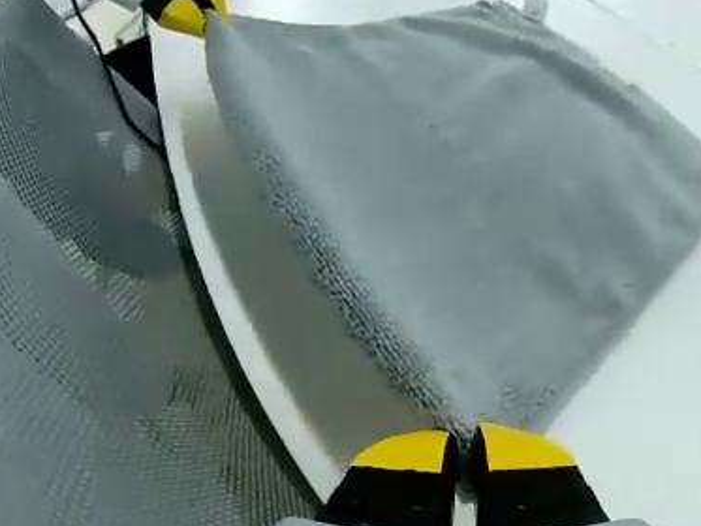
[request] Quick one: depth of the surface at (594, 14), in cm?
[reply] Estimated at 37.3 centimetres.
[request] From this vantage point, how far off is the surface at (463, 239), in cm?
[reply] 20.9 centimetres or so.
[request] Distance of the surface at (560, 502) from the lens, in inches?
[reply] Maybe 2.4 inches.
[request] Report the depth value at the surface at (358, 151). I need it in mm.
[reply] It's about 241 millimetres away.
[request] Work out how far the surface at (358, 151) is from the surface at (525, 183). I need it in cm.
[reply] approx 10.6 centimetres
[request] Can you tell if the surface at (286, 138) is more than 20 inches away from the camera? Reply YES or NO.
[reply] NO.
